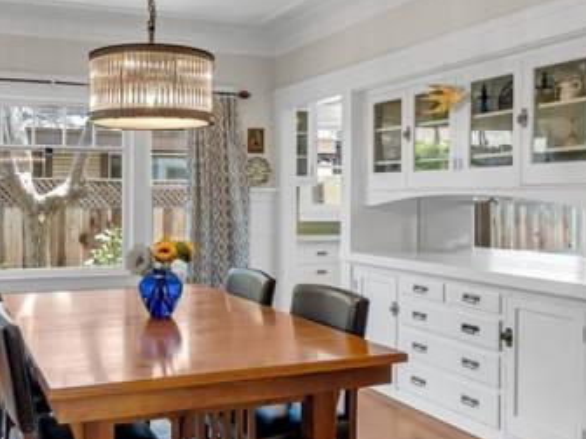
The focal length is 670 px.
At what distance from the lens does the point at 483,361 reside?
3.79 m

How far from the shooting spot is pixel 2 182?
15.5 feet

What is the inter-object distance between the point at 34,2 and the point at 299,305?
2.99m

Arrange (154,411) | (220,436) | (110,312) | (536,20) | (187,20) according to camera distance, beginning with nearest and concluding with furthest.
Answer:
(154,411) < (220,436) < (110,312) < (536,20) < (187,20)

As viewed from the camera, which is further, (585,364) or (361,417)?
(361,417)

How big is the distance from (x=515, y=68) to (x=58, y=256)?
336 cm

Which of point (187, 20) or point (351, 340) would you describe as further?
point (187, 20)

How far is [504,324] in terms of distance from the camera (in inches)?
145

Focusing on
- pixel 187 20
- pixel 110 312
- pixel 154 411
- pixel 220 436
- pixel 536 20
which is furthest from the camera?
pixel 187 20

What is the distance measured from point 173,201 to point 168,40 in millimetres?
1269

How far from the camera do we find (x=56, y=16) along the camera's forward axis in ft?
15.4

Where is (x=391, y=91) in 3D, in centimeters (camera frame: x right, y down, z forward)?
(60, -83, 452)

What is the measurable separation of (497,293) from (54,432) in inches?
94.1

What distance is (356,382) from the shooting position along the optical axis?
2.25 metres

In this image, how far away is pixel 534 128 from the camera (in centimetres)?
360

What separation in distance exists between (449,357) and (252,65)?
2.88 meters

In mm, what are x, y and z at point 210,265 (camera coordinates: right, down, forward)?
(-672, 364, 5308)

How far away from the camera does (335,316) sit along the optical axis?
280 centimetres

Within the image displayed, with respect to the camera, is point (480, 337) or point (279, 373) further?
point (480, 337)

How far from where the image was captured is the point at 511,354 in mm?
3648

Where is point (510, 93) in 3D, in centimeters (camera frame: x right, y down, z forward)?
(108, -66, 374)

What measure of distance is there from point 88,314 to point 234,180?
2.74 metres

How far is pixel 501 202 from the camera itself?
480 cm
